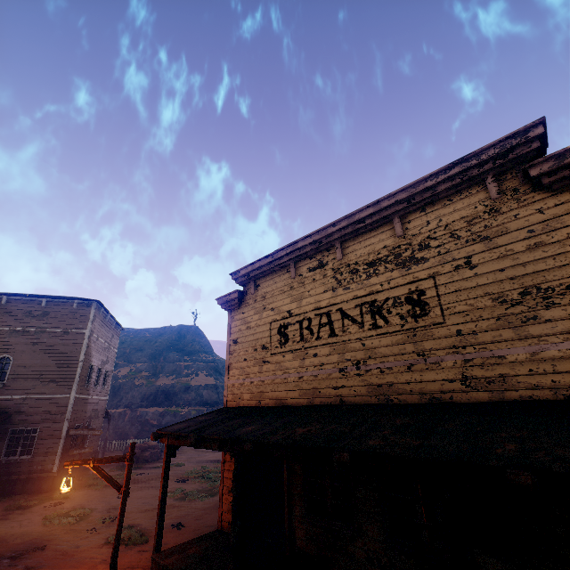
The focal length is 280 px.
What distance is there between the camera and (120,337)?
60.9 meters

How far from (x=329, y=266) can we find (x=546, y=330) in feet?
15.4

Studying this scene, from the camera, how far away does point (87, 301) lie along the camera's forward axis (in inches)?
771

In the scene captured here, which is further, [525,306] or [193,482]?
[193,482]

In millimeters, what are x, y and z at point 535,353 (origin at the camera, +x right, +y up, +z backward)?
(4058, -1103, -4613)

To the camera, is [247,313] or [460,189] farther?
[247,313]

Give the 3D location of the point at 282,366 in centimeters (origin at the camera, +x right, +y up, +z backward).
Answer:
(-6, -236, -827)

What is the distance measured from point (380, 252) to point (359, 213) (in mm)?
1203

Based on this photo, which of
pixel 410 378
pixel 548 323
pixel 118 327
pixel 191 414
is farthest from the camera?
pixel 191 414

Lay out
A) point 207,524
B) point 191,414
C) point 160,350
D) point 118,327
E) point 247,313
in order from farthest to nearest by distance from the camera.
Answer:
point 160,350 → point 191,414 → point 118,327 → point 207,524 → point 247,313

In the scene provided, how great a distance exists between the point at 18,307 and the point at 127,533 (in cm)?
1589

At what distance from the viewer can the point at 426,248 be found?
6277mm

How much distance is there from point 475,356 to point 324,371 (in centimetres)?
333

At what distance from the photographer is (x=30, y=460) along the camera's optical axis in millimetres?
15836

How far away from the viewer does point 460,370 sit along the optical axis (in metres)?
5.25

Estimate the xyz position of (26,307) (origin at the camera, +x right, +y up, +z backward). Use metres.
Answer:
(-16.75, -1.47, -18.45)

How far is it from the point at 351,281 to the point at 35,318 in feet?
69.1

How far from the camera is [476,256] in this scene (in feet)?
18.3

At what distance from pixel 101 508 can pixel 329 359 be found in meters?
14.3

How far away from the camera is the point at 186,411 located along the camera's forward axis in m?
35.5

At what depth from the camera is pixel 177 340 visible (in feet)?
203

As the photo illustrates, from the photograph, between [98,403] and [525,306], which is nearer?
[525,306]

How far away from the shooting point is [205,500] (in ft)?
46.1
